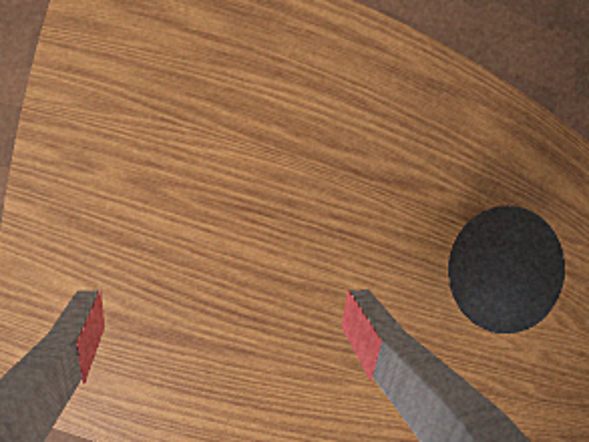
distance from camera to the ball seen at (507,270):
155 mm
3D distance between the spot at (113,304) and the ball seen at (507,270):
172 mm
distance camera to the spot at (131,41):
150 mm
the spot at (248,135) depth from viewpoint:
171 mm
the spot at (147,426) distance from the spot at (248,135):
164 mm
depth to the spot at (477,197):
199 mm
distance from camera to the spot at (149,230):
174 mm
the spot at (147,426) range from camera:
205 mm
